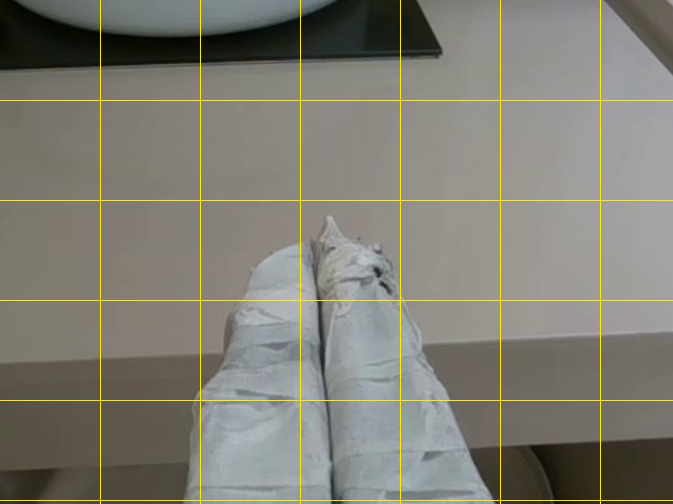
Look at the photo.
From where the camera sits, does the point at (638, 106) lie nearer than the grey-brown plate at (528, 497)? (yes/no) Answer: yes
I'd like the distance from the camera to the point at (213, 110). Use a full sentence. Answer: The depth at the point at (213, 110) is 47.8 cm.
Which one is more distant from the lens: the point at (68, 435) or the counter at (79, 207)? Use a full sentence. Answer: Comparing how far the point at (68, 435) and the counter at (79, 207) are from the camera, the farther is the counter at (79, 207).
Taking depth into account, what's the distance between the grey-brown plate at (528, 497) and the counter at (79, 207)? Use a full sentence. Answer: The direct distance between the grey-brown plate at (528, 497) and the counter at (79, 207) works out to 50.4 cm.
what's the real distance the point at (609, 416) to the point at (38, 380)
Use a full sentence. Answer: distance from the point at (609, 416) to the point at (38, 380) is roughly 27.2 cm
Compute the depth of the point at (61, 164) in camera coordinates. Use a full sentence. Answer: Looking through the camera, the point at (61, 164) is about 42.8 cm away.
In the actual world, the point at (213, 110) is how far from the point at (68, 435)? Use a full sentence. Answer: The point at (68, 435) lies at a distance from the point at (213, 110) of about 22.2 cm.
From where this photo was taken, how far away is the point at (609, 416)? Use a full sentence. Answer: The distance from the camera to the point at (609, 416) is 39.3 cm.
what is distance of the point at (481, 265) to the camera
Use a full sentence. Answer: The depth at the point at (481, 265) is 38.0 cm.
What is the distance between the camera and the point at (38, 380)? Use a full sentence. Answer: The point at (38, 380) sits 32.2 cm from the camera.
